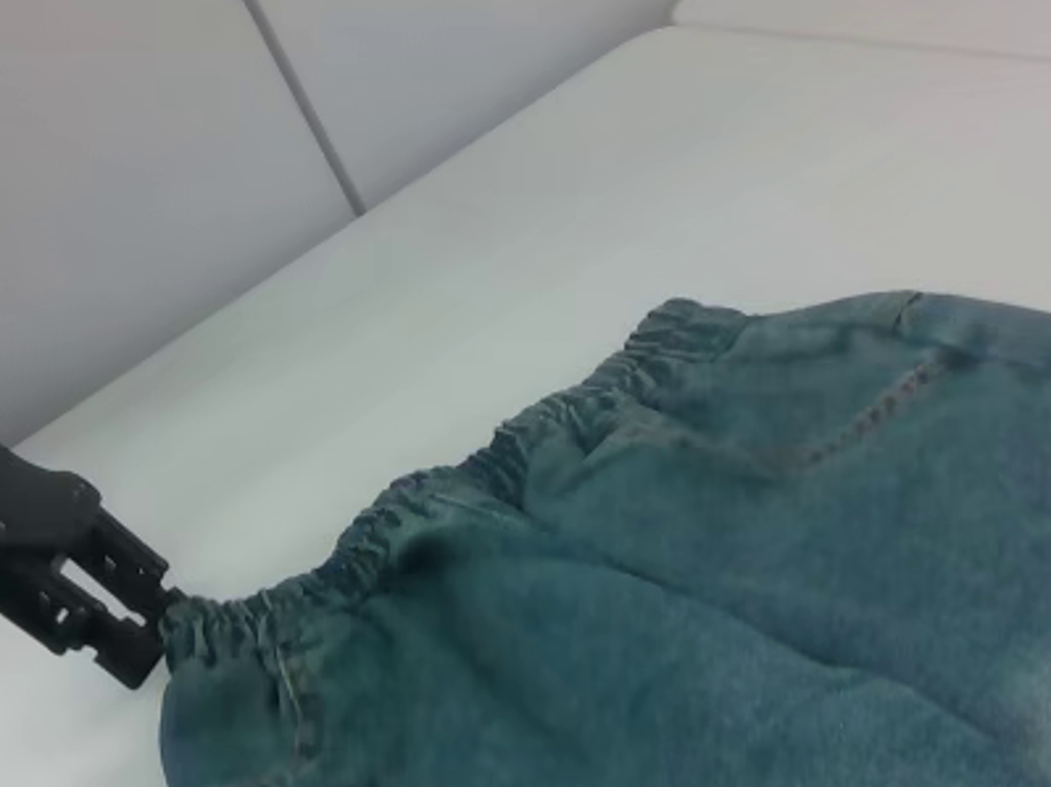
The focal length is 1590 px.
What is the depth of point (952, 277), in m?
0.555
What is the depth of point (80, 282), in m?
0.861
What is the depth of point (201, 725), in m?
0.542
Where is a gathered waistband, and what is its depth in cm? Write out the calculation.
Location: (683, 335)
Opposite edges: (173, 664), (739, 314)
Size in the image = √((739 - 173)² + (664 - 314)²) = 665 px
Actual size ≈ 24.1 cm
Distance from the camera = focal length × actual size / size in the image = 1590 × 24.1 / 665 = 57.6 cm
